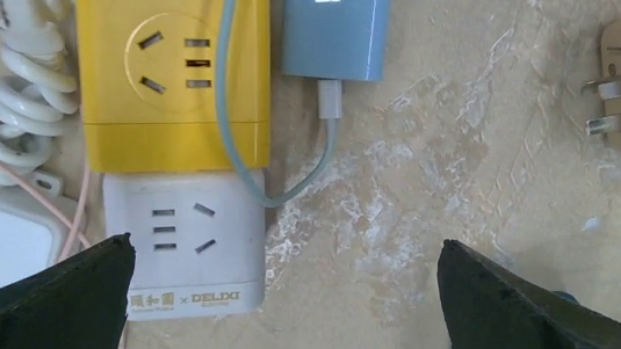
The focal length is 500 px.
If you stuck a marker halfway between the white adapter at pixel (185,245) and the blue charger at pixel (336,19), which side of the marker would the white adapter at pixel (185,245) be on, left or right?
left

Suppose the blue charger at pixel (336,19) got nudged directly away from the white adapter at pixel (185,245). Would it move to the left or right in the image?
right

